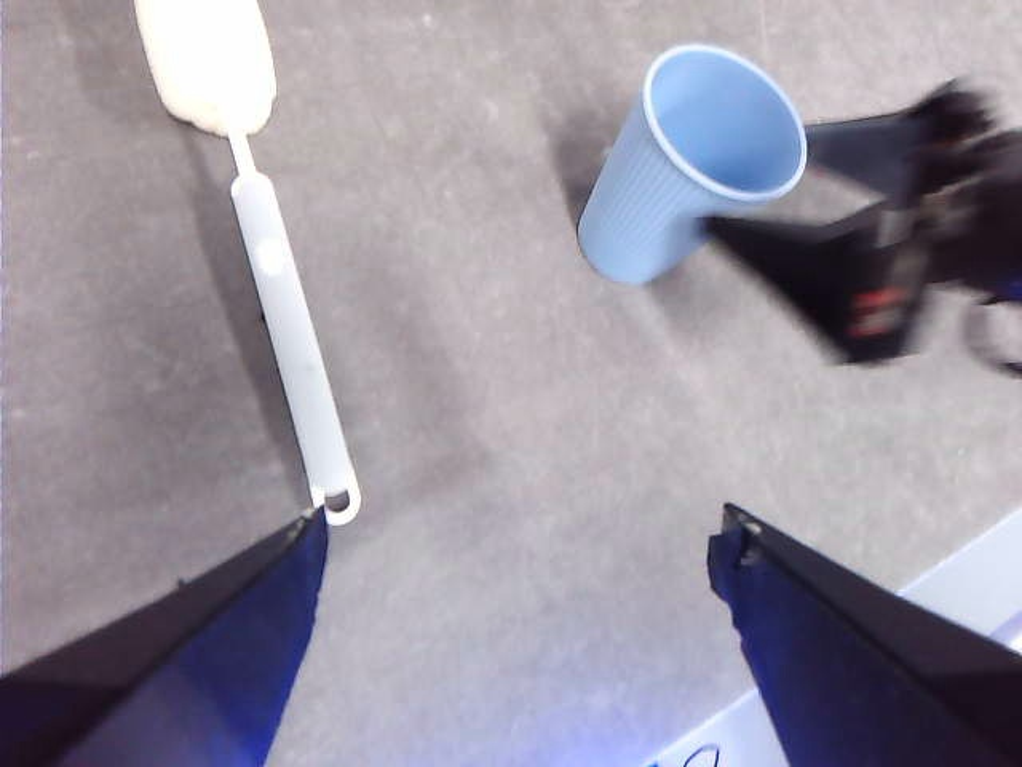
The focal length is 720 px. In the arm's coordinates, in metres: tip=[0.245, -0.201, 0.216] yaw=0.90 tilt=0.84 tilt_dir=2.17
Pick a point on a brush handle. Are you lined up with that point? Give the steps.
Brush handle: at (281, 296)
Going straight down, the gripper lands at: (372, 655)
Offset right in the image ≈ -0.056 m
Offset up in the image ≈ 0.150 m
Image right, in the arm's axes = (cos(yaw), sin(yaw)) = (cos(0.90), sin(0.90)) = (0.622, 0.783)
Image up, in the arm's axes = (-sin(yaw), cos(yaw)) = (-0.783, 0.622)
Move = offset right × image right + offset up × image up = -0.056 × (0.622, 0.783) + 0.150 × (-0.783, 0.622) = (-0.152, 0.049) m
Goal = tip + move = (0.245, -0.201) + (-0.152, 0.049) = (0.093, -0.152) m
Length of the move = √((-0.152)² + 0.049²) = 0.160 m
Lined up (within 0.02 m)? 0.160 ≥ 0.02, so no
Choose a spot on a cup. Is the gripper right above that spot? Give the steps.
Cup: at (711, 143)
Going straight down, the gripper lands at: (372, 655)
Offset right in the image ≈ 0.143 m
Offset up in the image ≈ 0.246 m
Image right, in the arm's axes = (cos(yaw), sin(yaw)) = (cos(0.90), sin(0.90)) = (0.622, 0.783)
Image up, in the arm's axes = (-sin(yaw), cos(yaw)) = (-0.783, 0.622)
Move = offset right × image right + offset up × image up = 0.143 × (0.622, 0.783) + 0.246 × (-0.783, 0.622) = (-0.104, 0.265) m
Goal = tip + move = (0.245, -0.201) + (-0.104, 0.265) = (0.141, 0.064) m
Length of the move = √((-0.104)² + 0.265²) = 0.285 m
Lined up (within 0.02 m)? 0.285 ≥ 0.02, so no
